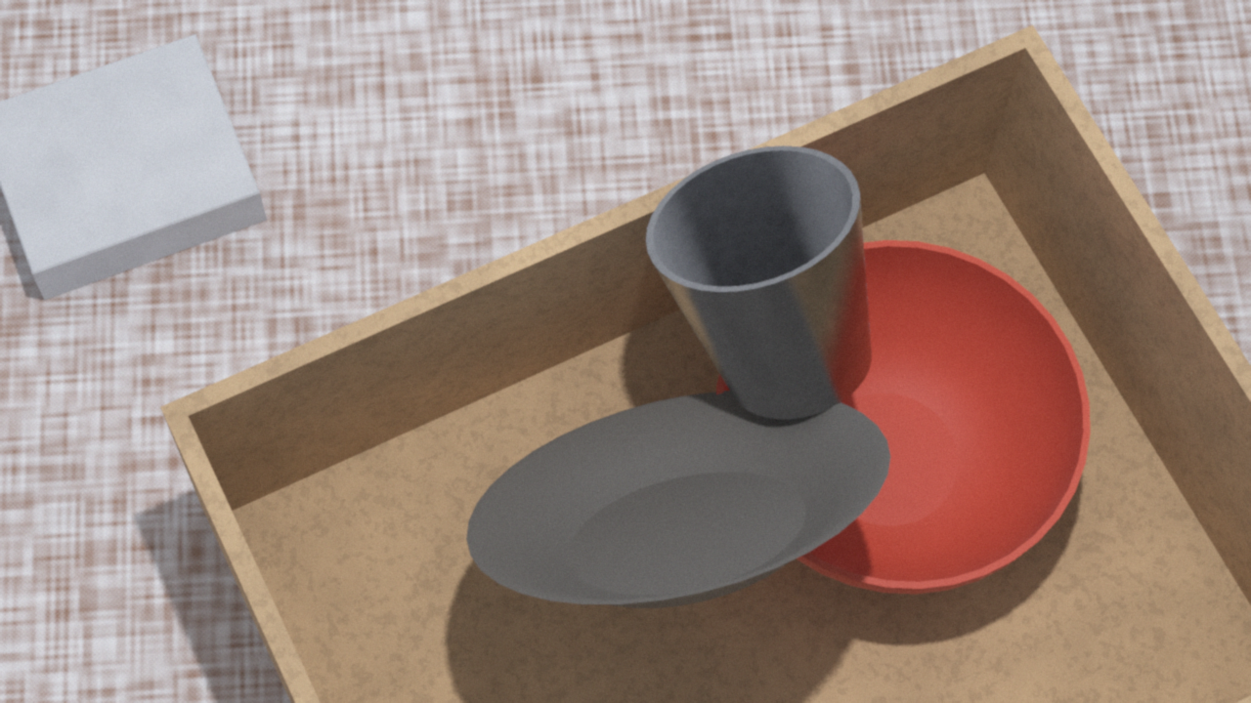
Camera-to-surface at x=693, y=197 range?

about 1027 millimetres

does the cup at x=759, y=236 sit further than 500 millimetres away from the lens

yes

Distance, the surface at x=884, y=234 to the surface at x=693, y=197?

about 162 millimetres

Based on this photo, what's the distance between the box at x=123, y=167 and the surface at x=1150, y=408?

about 473 millimetres

Depth of the surface at x=884, y=234 from the viewer?

about 1160 millimetres

How much distance separates the camera from the box at x=123, y=167?

about 1138 millimetres

Tell me the distance from the viewpoint to the plate at x=675, y=502.

about 1020 millimetres

